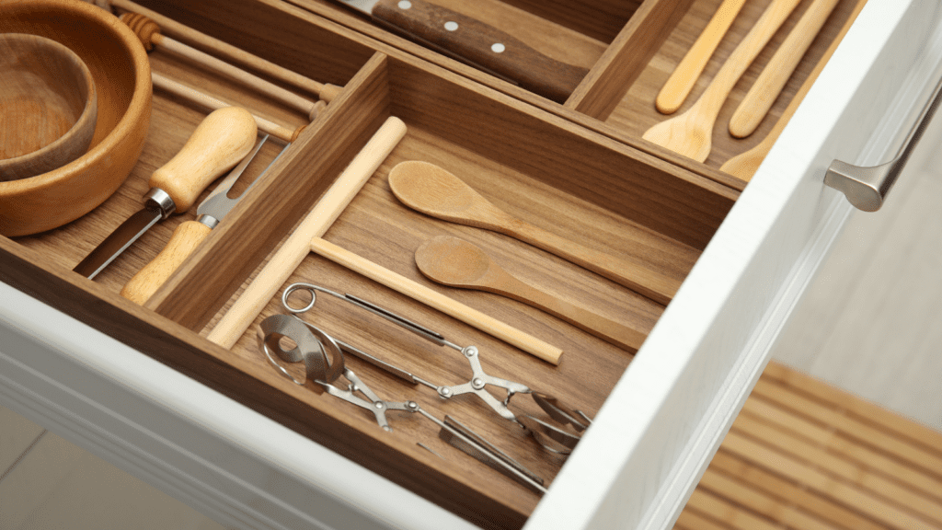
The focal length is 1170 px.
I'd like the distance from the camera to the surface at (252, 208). Depth: 0.687 meters.
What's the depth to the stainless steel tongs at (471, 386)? Close to 0.668 meters.
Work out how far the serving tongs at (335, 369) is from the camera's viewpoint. 0.659 meters or so.
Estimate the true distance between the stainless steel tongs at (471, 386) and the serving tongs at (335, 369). Looks like 0.078 meters.
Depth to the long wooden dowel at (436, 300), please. Maybe 0.704 meters.
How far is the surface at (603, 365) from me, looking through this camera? It's about 0.694 meters away.
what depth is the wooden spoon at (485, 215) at Around 0.739 meters.
